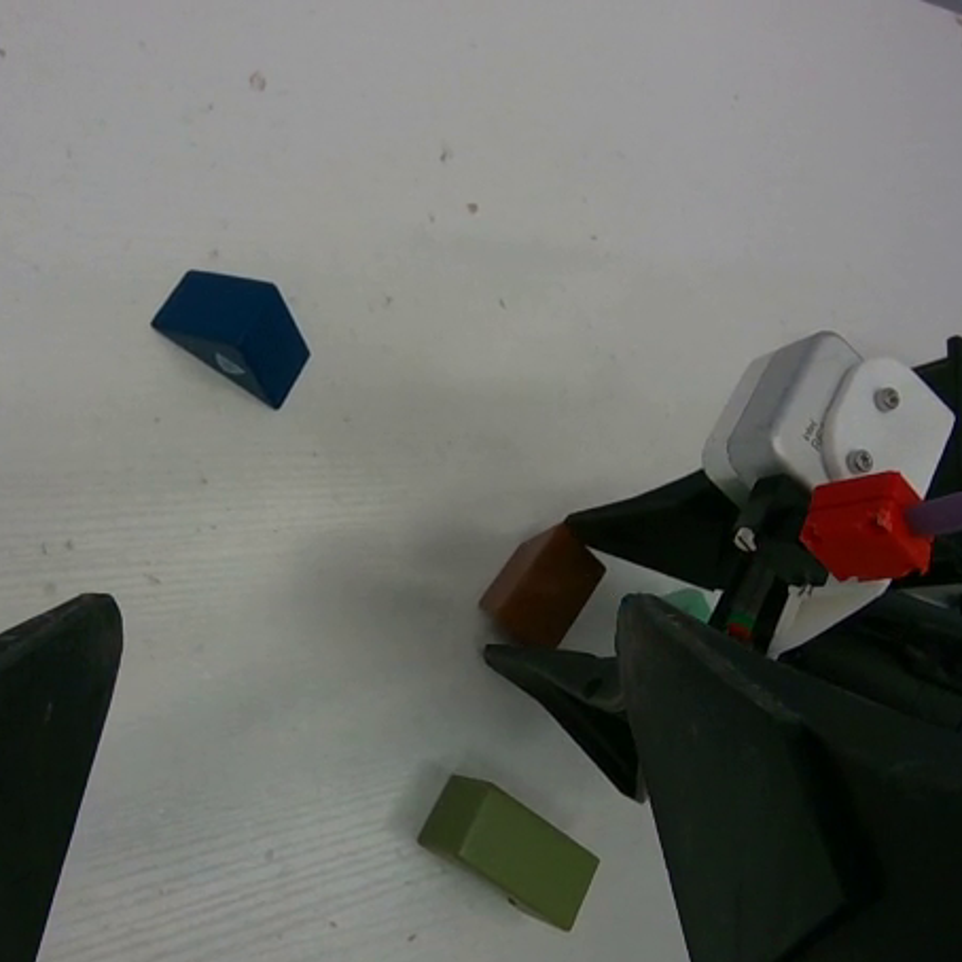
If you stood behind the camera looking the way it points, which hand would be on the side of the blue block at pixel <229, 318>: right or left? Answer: left
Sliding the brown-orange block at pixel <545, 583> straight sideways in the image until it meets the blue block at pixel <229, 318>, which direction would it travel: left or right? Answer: left
